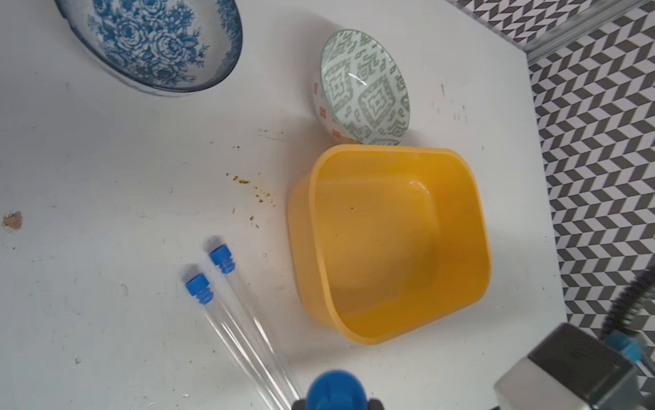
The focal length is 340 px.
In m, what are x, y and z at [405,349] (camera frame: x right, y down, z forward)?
(0.091, 0.160, 0.405)

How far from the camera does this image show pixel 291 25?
0.390m

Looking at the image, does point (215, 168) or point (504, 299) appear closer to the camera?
point (215, 168)

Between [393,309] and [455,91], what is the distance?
1.232 feet

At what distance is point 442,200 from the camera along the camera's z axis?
460mm

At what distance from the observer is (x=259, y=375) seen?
294 mm

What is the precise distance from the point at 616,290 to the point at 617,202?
0.155 metres

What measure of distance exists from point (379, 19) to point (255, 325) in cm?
41.9

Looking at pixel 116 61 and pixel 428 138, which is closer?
pixel 116 61

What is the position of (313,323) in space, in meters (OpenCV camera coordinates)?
(-0.014, 0.110, 0.337)

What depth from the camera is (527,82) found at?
77.6 centimetres

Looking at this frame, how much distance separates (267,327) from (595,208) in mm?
696

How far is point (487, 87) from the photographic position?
65.3 cm

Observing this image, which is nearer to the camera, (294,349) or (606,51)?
(294,349)

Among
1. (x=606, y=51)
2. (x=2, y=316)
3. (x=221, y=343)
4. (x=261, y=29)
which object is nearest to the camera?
(x=2, y=316)

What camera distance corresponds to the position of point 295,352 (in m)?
0.319

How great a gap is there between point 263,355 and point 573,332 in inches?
9.17

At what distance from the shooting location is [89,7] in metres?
0.243

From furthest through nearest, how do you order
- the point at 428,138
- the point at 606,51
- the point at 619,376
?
1. the point at 606,51
2. the point at 428,138
3. the point at 619,376

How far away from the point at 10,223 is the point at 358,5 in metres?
0.443

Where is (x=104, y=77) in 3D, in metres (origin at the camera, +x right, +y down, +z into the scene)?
(-0.174, -0.093, 0.263)

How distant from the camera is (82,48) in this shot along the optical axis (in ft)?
0.846

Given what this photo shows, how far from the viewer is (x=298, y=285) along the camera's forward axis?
13.05 inches
